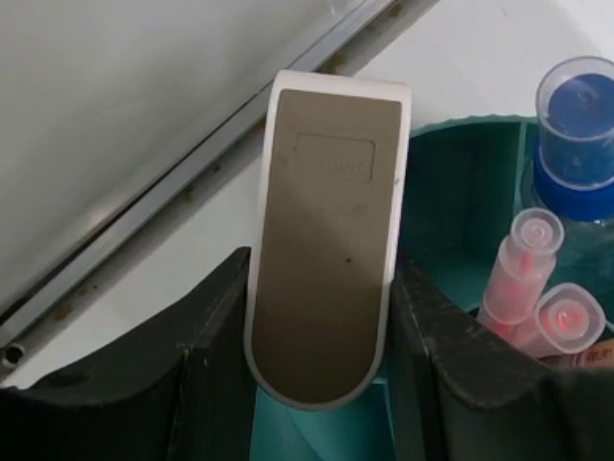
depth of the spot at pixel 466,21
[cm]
25.0 centimeters
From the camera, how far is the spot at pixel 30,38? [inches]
5.8 inches
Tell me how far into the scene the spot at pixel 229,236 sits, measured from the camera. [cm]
26.4 centimeters
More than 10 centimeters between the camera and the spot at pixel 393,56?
yes
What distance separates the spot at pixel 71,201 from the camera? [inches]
10.0 inches
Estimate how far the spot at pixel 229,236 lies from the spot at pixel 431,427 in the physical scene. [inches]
7.7 inches
